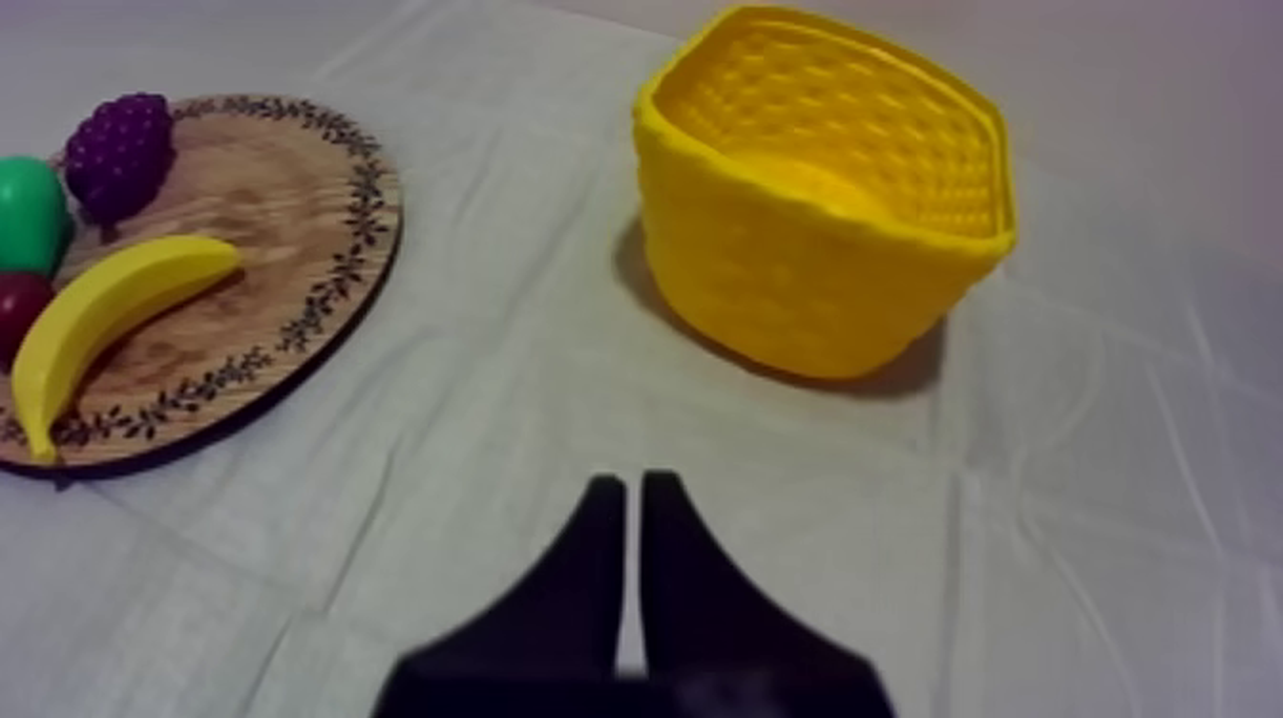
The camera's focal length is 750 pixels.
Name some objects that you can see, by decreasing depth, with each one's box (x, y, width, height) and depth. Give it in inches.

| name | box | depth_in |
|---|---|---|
| yellow basket | [634, 8, 380, 370] | 18.6 |
| round wooden board | [53, 95, 348, 373] | 15.0 |
| purple grape bunch | [65, 94, 109, 133] | 13.1 |
| yellow banana | [11, 235, 230, 231] | 11.3 |

